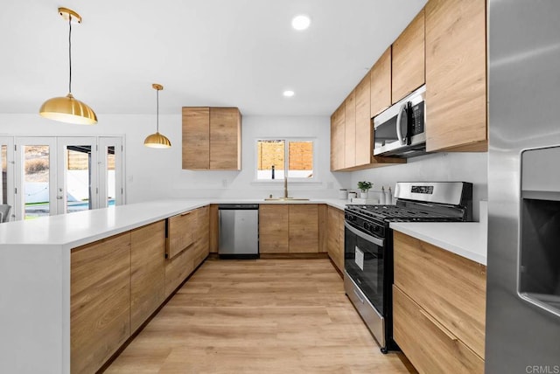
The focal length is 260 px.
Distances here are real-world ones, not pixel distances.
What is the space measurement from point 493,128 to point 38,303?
5.70ft

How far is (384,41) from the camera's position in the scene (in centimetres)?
213

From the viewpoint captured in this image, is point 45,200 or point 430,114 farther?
point 45,200

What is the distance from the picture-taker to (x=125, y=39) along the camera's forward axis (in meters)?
2.13

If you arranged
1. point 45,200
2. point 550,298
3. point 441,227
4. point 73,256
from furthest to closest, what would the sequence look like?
point 45,200 → point 441,227 → point 73,256 → point 550,298

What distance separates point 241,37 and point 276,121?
2365mm

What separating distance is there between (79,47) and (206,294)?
2.54m

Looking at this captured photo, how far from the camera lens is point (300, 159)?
452cm

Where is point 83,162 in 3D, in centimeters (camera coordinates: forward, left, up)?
(436, 333, 42)

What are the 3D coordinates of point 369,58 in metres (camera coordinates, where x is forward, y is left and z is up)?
(2.43, -0.85, 1.21)

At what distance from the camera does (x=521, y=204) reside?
1.61 ft

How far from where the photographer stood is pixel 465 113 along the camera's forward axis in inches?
52.3

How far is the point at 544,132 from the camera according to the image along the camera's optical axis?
1.44 feet

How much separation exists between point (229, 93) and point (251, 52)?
1067 millimetres

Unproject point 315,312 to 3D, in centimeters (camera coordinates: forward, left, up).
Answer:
(219, -30, -107)

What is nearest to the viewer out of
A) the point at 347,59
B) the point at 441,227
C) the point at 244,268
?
the point at 441,227

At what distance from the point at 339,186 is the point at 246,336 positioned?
3.10 m

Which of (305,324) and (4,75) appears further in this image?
(4,75)

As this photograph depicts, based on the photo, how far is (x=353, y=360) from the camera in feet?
5.28

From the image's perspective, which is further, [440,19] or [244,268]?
[244,268]

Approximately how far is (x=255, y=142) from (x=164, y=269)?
2716 mm

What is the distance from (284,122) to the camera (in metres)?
4.45

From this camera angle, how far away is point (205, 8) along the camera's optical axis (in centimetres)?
175
